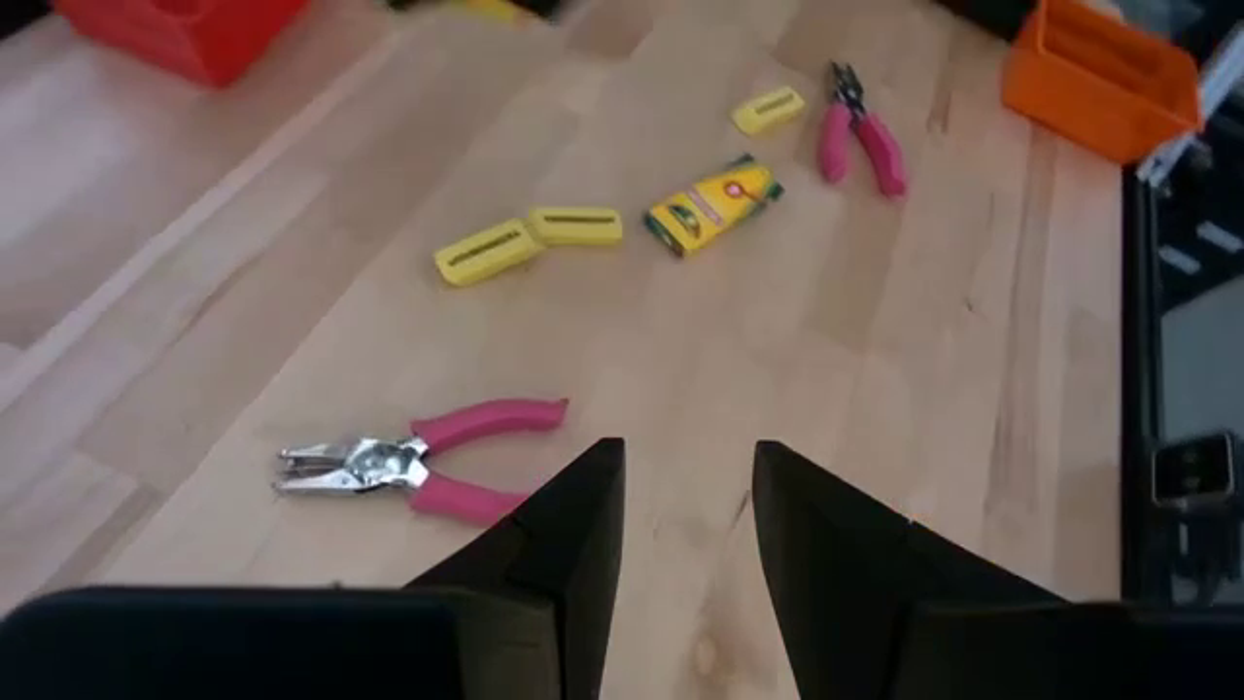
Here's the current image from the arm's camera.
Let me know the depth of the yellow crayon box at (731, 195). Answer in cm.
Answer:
41.9 cm
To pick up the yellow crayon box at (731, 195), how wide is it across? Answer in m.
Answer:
0.036 m
